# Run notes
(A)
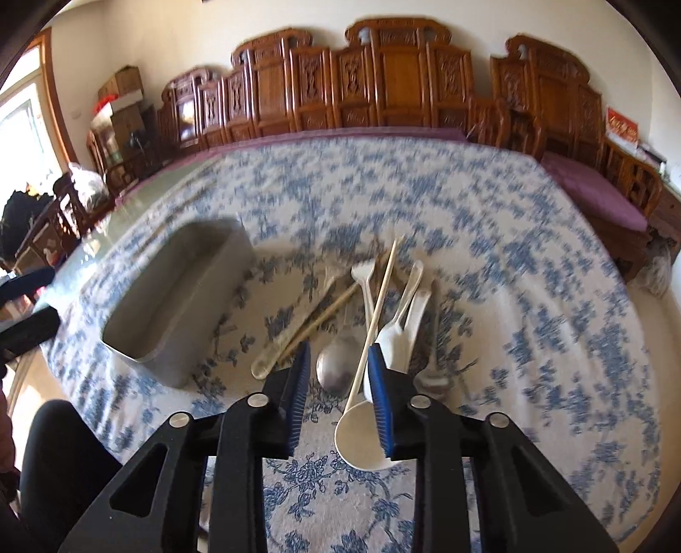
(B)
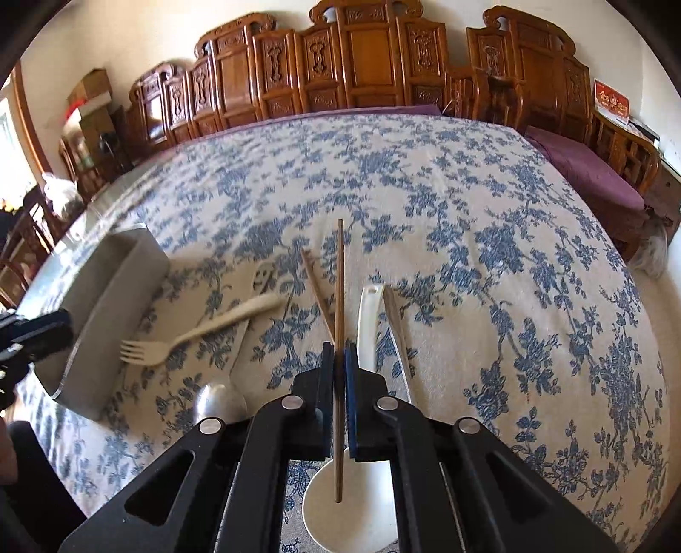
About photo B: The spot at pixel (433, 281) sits 193 millimetres from the camera.
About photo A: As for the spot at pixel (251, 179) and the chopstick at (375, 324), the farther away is the spot at pixel (251, 179).
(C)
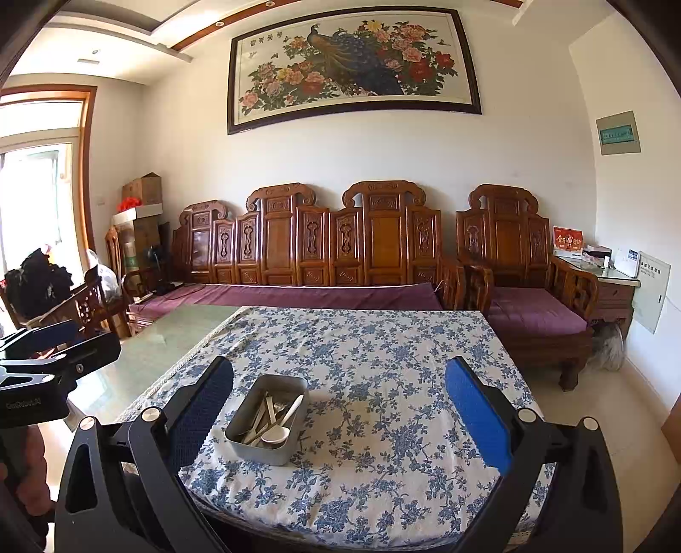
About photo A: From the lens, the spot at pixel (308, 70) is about 1013 millimetres away.
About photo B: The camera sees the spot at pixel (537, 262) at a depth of 188 millimetres.
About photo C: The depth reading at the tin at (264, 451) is 364 millimetres.
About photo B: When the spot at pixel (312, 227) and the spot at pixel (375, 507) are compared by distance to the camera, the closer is the spot at pixel (375, 507).
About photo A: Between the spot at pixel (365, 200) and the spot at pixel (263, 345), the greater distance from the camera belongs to the spot at pixel (365, 200).
